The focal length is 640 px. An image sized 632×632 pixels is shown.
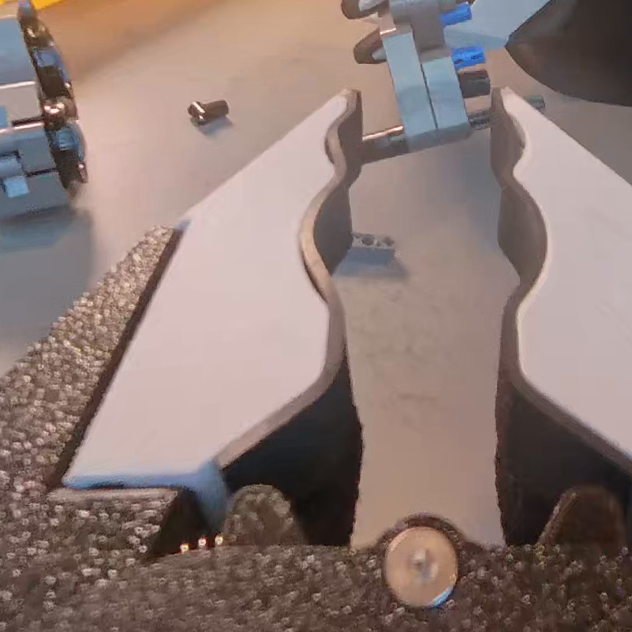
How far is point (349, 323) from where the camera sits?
0.770 ft

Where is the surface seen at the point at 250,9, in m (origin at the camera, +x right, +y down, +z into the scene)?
(-0.037, -0.179, 0.352)

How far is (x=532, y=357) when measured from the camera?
75mm

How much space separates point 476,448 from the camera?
0.21 m

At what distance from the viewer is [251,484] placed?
0.238 ft

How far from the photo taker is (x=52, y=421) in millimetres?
78

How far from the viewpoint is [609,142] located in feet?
1.11

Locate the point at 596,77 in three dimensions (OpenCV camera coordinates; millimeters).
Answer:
(178, -149, 354)

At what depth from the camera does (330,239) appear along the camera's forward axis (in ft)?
0.33

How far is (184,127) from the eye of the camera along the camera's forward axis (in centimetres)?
28.1

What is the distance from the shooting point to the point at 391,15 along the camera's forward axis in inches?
5.66
